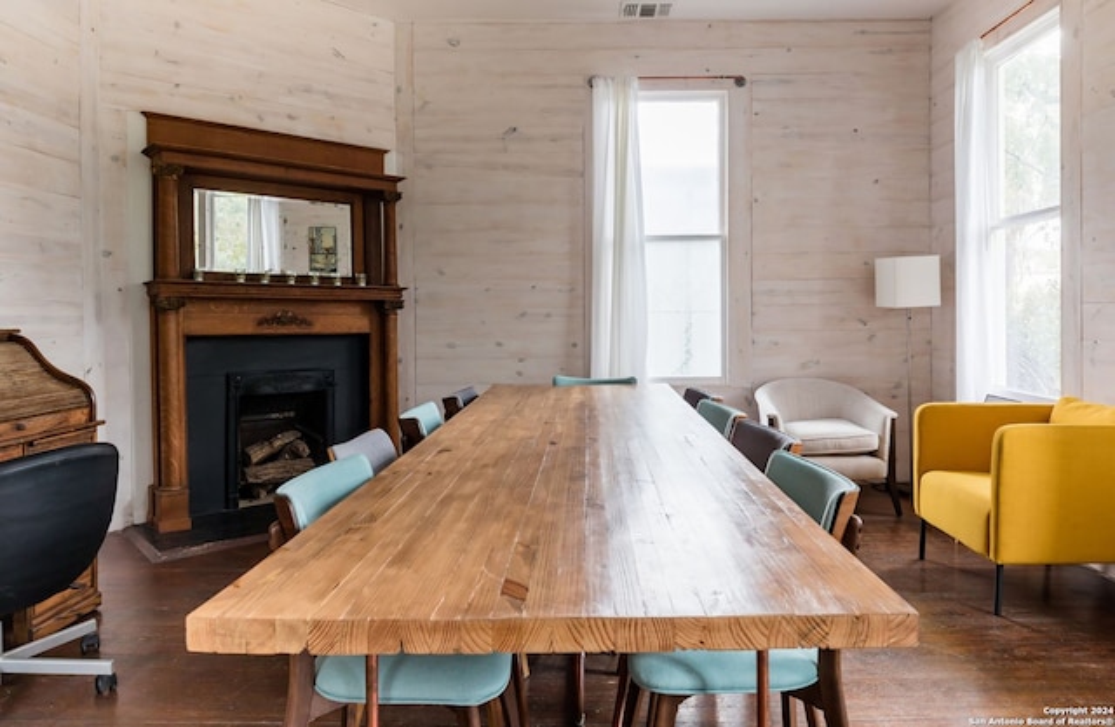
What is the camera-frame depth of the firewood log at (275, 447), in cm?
460.9
